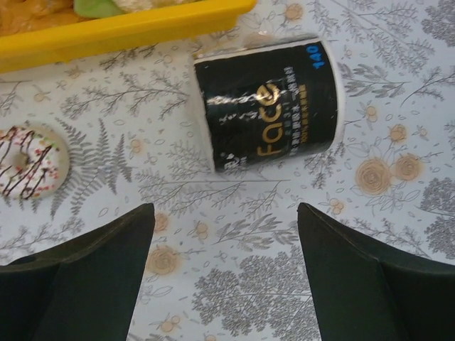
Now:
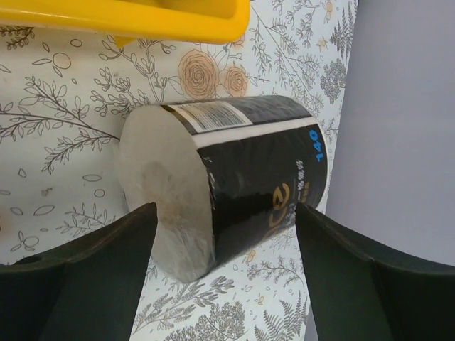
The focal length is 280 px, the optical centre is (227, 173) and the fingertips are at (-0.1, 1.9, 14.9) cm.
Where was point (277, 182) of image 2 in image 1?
[262, 83]
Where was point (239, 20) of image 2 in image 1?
out of view
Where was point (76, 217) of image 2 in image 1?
[176, 148]
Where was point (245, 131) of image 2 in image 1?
[236, 53]
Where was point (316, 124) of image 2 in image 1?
[320, 41]
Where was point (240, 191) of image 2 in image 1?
[223, 87]
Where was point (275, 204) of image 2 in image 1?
[260, 98]
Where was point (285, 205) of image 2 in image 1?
[277, 103]
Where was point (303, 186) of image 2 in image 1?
[297, 88]
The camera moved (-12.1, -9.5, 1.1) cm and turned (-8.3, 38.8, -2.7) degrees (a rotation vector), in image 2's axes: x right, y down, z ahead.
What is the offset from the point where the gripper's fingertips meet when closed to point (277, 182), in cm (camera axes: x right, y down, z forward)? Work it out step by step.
In image 1: (262, 83)
Lens distortion: small
Corrected for the turn = (262, 83) rotated by (8.3, -38.8, 2.7) degrees = (56, 12)
Parallax in x = 56 - 277 = -221 px
Pixels from centre = 56 - 227 = -171 px
Depth = (focal length * move right - pixels from centre * move ahead) / parallax = (280 * (-12.1) - (-171) * 1.1) / (-221) = (-3388 - (-188.1)) / (-221) = -3199.9 / (-221) = 14.5 cm
Right of the camera = (x - centre x) * depth / focal length = (277 - 227) * 14.5 / 280 = 2.6 cm
Down from the camera = (y - centre y) * depth / focal length = (182 - 173) * 14.5 / 280 = 0.5 cm
From the fingertips = (right, down, depth) - fingertips = (2.6, 0.5, 14.5) - (-0.1, 1.9, 14.9) = (2.7, -1.4, -0.4) cm
If I closed now, would that point be between the fingertips? maybe
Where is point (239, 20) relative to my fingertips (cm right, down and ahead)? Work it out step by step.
In image 1: out of view, so can't triangulate
Estimated depth ~ 16.0 cm
Right of the camera ~ 0.7 cm
Down from the camera ~ -8.9 cm
From the fingertips = (right, down, depth) - fingertips = (0.7, -8.9, 16.0) - (-0.1, 1.9, 14.9) = (0.8, -10.8, 1.1) cm
If I closed now, would that point be between the fingertips? no
